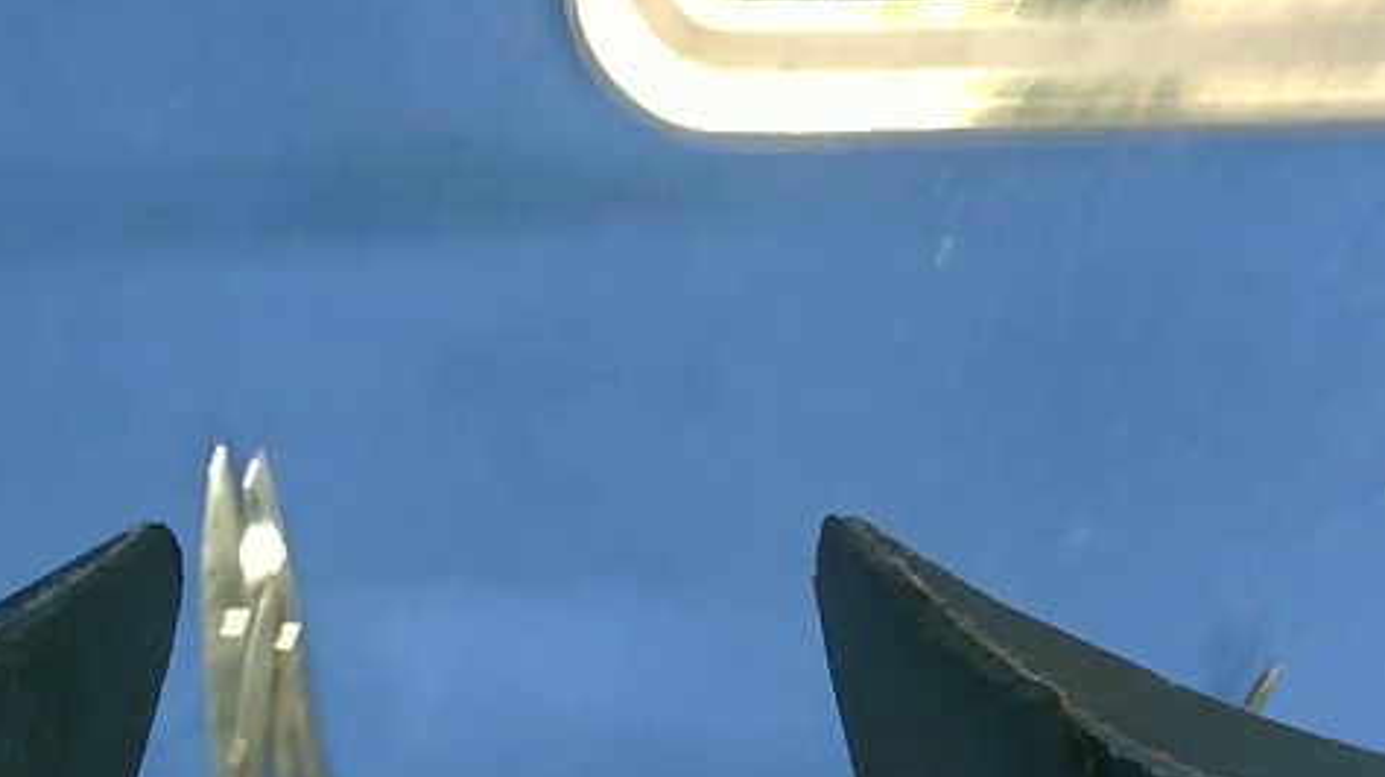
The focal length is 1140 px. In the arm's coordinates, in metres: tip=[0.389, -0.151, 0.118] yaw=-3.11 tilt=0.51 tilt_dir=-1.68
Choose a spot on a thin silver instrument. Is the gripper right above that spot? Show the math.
Thin silver instrument: at (261, 714)
Where the gripper would land: (482, 314)
Offset right in the image ≈ -0.054 m
Offset up in the image ≈ -0.096 m
Image right, in the arm's axes = (cos(yaw), sin(yaw)) = (cos(-3.11), sin(-3.11)) = (-1.000, -0.032)
Image up, in the arm's axes = (-sin(yaw), cos(yaw)) = (0.032, -1.000)
Move = offset right × image right + offset up × image up = -0.054 × (-1.000, -0.032) + (-0.096) × (0.032, -1.000) = (0.051, 0.098) m
Target = tip + move = (0.389, -0.151) + (0.051, 0.098) = (0.440, -0.053) m
Length of the move = √(0.051² + 0.098²) = 0.110 m
Lined up (within 0.02 m)? 0.110 ≥ 0.02, so no
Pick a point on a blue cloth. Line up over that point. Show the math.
Blue cloth: at (106, 94)
Where the gripper would land: (482, 314)
Offset right in the image ≈ -0.072 m
Offset up in the image ≈ 0.045 m
Image right, in the arm's axes = (cos(yaw), sin(yaw)) = (cos(-3.11), sin(-3.11)) = (-1.000, -0.032)
Image up, in the arm's axes = (-sin(yaw), cos(yaw)) = (0.032, -1.000)
Move = offset right × image right + offset up × image up = -0.072 × (-1.000, -0.032) + 0.045 × (0.032, -1.000) = (0.073, -0.043) m
Target = tip + move = (0.389, -0.151) + (0.073, -0.043) = (0.462, -0.194) m
Length of the move = √(0.073² + (-0.043)²) = 0.085 m
Lined up before the move (within 0.02 m)? 0.085 ≥ 0.02, so no
